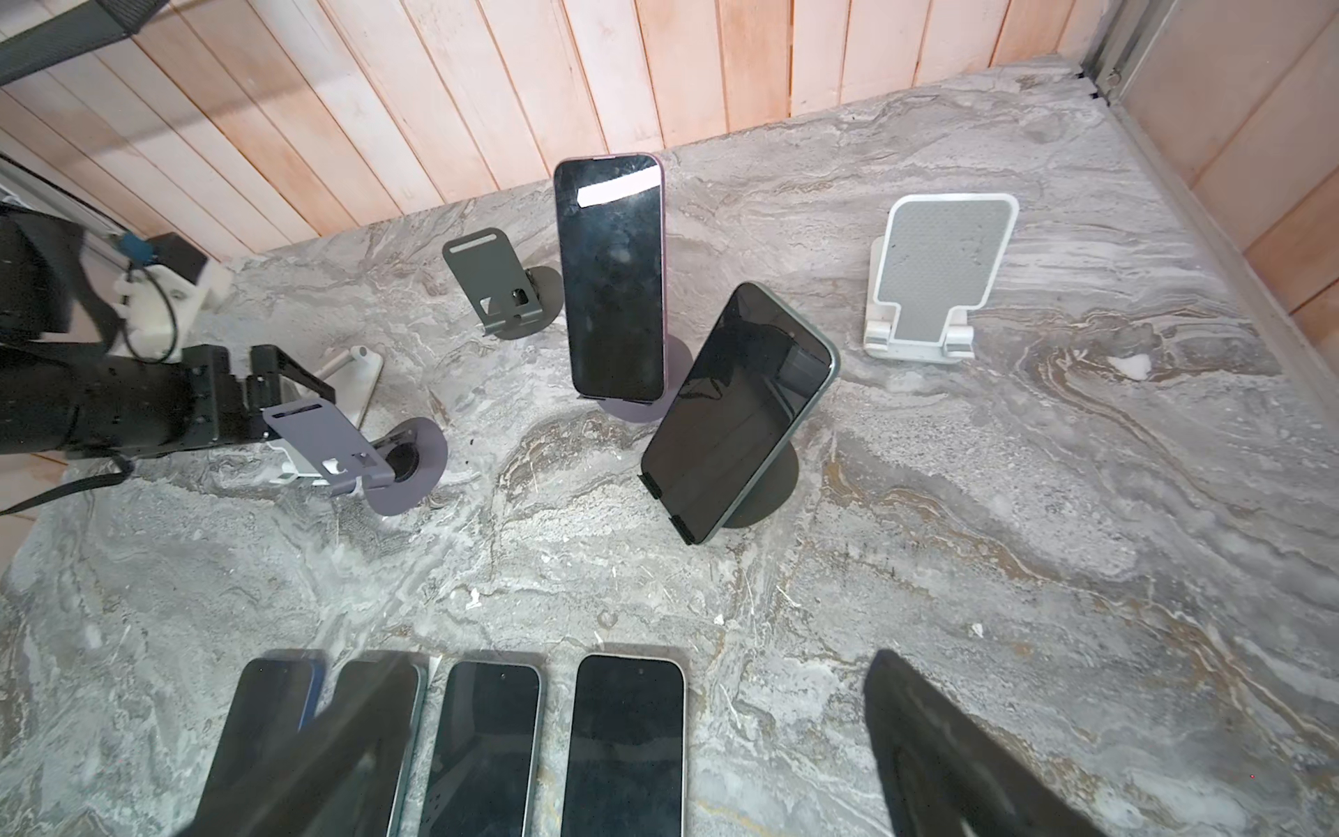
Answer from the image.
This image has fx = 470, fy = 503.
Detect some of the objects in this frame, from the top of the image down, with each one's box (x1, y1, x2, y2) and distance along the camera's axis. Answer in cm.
black smartphone: [554, 154, 667, 402], 28.8 cm
white phone stand: [863, 193, 1018, 364], 29.1 cm
dark green phone stand: [442, 228, 564, 340], 41.7 cm
black smartphone: [641, 282, 840, 544], 25.0 cm
purple phone stand: [598, 335, 694, 423], 38.8 cm
dark green phone stand: [723, 442, 799, 529], 32.3 cm
black smartphone: [561, 654, 686, 837], 26.7 cm
black smartphone: [197, 657, 326, 811], 34.3 cm
black smartphone: [419, 661, 542, 837], 28.7 cm

